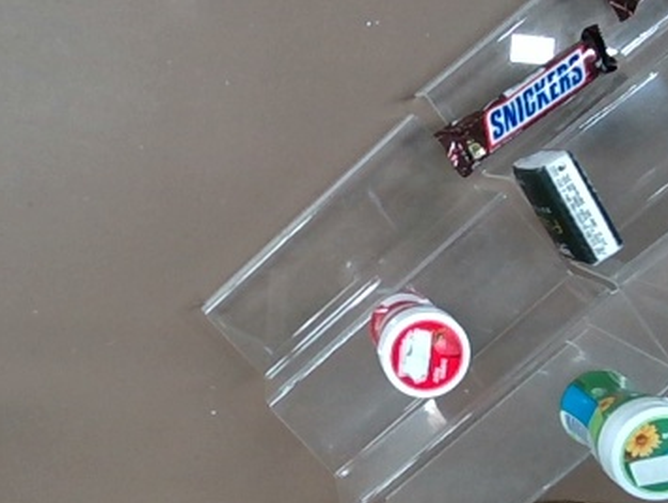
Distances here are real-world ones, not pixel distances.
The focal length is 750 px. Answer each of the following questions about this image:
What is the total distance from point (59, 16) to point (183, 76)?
4.13 inches

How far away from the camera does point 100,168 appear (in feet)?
1.939

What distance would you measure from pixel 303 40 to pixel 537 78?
180mm

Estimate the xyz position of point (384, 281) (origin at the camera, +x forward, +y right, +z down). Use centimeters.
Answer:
(60.8, 4.0, 2.5)

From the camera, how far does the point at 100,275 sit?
0.602m

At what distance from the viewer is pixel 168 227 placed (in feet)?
1.973

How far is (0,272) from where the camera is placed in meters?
0.597

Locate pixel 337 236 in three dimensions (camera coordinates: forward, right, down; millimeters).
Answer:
(606, 2, -12)

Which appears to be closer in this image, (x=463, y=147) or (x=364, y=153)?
(x=463, y=147)

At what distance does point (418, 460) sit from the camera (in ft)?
1.744

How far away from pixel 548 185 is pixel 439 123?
0.159 meters

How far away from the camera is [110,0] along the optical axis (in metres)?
0.576

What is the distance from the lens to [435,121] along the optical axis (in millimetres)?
595

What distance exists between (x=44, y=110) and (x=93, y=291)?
0.489 ft

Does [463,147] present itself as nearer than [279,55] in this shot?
Yes

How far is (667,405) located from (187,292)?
0.366 metres

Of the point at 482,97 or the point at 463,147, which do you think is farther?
the point at 482,97

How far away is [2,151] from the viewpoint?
1.918ft

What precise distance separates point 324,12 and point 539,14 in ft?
0.530

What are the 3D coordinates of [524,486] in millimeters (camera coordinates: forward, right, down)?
(542, 136, 170)

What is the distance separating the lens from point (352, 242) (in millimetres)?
607
